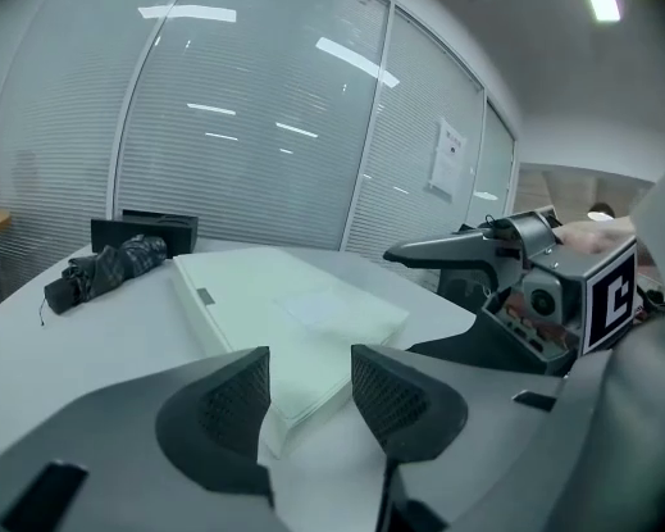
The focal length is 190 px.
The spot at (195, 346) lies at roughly 18 centimetres from the camera.
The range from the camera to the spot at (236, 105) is 55 centimetres.
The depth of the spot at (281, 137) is 67 centimetres.
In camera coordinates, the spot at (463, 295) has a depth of 116 centimetres.
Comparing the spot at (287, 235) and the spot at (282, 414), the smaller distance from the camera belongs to the spot at (282, 414).
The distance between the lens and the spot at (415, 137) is 95 centimetres.
